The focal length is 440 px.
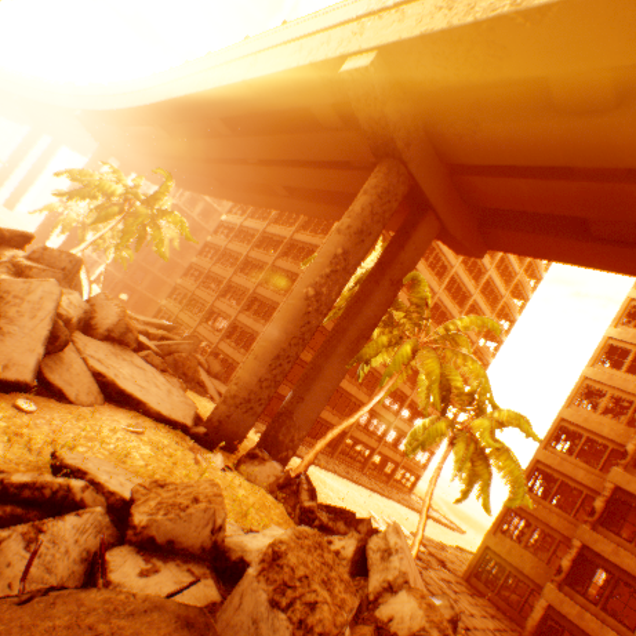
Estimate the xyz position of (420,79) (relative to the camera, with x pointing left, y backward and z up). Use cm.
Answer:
(-358, -1583, 827)

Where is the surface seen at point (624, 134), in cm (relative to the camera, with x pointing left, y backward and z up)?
(-883, -1285, 524)

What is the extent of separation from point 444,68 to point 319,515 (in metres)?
14.8

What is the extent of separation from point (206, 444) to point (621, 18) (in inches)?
649

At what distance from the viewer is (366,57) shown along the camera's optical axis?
16194 mm

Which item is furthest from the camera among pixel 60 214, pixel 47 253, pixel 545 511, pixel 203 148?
pixel 60 214

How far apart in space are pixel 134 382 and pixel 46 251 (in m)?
6.38

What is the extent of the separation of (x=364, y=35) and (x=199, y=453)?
15599 mm

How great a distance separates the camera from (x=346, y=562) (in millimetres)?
9549

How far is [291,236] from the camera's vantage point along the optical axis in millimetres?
41461

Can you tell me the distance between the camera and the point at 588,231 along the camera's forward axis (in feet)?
59.4

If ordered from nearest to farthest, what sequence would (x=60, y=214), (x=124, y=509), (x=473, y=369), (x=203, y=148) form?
(x=124, y=509), (x=473, y=369), (x=203, y=148), (x=60, y=214)

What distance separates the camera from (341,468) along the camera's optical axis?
3584 centimetres

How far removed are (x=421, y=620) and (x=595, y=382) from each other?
24.6m

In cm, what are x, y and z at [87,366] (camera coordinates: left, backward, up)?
(708, -1367, -153)

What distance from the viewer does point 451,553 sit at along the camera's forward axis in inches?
1222

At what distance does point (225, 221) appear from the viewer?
52.0 metres

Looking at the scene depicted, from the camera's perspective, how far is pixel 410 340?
18753 millimetres

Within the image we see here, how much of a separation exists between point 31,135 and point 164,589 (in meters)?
79.1

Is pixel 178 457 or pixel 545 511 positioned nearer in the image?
pixel 178 457

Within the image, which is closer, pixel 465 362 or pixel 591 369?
pixel 465 362

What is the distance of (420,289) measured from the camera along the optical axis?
19.6 meters
